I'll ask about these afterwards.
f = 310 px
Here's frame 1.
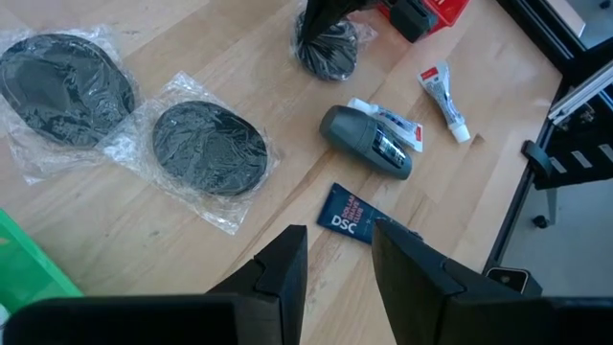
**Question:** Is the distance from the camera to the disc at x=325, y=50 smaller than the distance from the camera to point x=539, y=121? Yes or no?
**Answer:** Yes.

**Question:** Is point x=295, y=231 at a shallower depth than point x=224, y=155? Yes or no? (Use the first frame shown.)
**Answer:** Yes.

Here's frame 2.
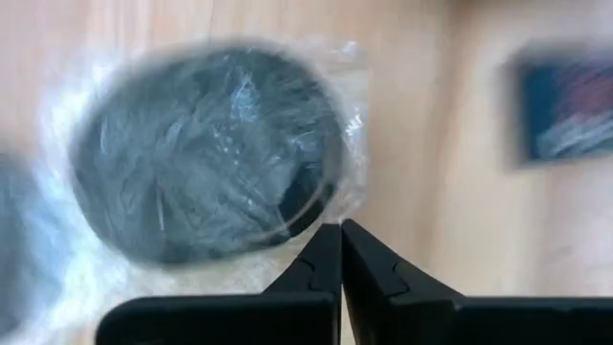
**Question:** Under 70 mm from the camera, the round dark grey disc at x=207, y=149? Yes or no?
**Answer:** No.

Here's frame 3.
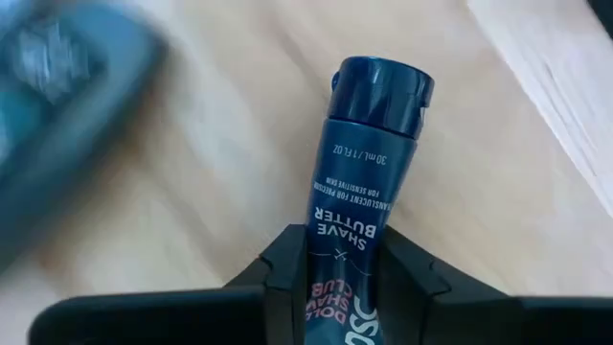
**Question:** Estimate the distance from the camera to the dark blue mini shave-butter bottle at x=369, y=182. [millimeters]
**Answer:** 84

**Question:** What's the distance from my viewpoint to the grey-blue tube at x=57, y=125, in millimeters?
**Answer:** 85

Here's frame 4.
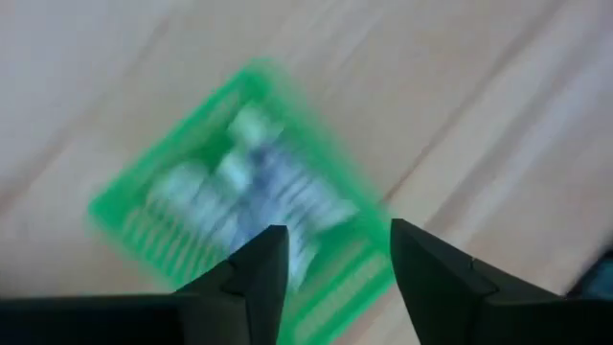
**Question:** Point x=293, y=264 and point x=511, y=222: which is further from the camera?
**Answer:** point x=511, y=222

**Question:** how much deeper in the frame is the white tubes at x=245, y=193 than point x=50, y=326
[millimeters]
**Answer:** 166

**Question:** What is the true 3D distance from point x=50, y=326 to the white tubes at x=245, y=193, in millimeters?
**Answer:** 167

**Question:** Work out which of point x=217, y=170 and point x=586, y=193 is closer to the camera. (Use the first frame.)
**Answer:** point x=217, y=170

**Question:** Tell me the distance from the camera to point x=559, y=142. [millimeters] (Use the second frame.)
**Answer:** 120

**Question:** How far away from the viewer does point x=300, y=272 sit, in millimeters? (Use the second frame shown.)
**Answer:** 69

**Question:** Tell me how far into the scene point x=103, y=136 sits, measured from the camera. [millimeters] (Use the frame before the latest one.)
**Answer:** 98

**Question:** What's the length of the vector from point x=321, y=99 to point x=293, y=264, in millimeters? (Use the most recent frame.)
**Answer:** 119

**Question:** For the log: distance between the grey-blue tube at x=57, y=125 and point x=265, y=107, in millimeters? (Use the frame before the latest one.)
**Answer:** 63

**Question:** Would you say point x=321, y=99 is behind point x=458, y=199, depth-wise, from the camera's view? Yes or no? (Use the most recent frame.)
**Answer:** No.

